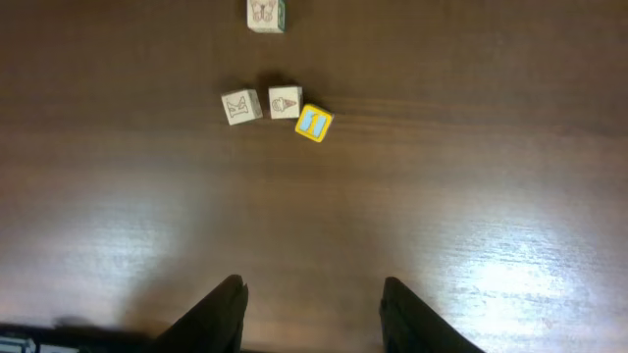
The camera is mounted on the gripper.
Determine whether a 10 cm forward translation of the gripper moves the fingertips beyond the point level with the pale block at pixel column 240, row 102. No
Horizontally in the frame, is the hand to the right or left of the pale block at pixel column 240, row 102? Right
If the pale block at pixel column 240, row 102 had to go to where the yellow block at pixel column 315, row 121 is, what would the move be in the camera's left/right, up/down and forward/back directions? Right: 7.7 cm, then down: 2.0 cm, then back: 0.4 cm
